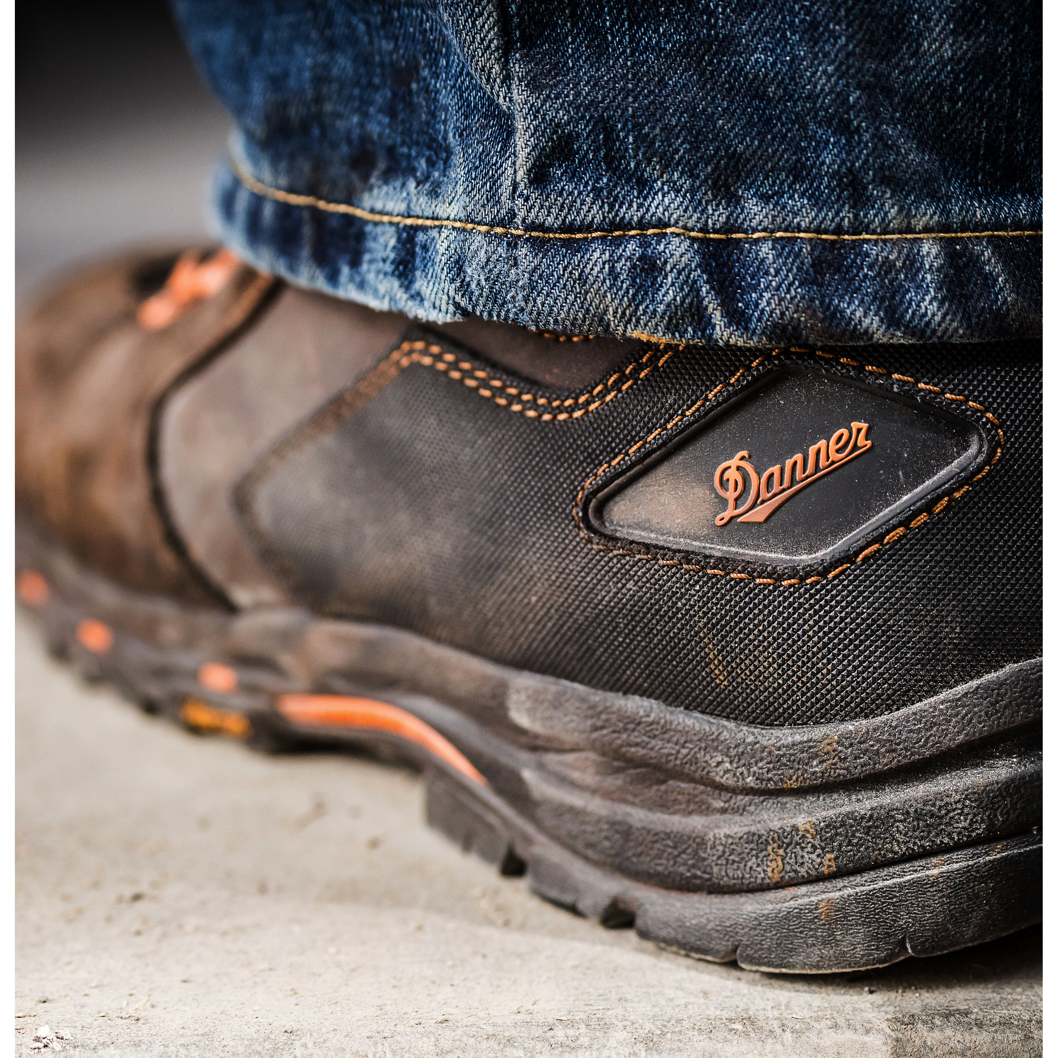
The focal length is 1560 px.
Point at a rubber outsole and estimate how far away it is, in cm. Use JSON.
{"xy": [582, 795], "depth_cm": 31.7}
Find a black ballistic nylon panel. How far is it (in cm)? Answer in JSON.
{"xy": [647, 623], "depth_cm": 30.3}
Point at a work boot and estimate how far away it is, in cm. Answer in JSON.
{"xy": [573, 588], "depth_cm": 31.0}
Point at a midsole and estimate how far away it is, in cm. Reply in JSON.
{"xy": [604, 746], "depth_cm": 31.1}
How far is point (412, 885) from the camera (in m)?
0.332
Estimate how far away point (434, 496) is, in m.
0.325
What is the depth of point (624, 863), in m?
0.312
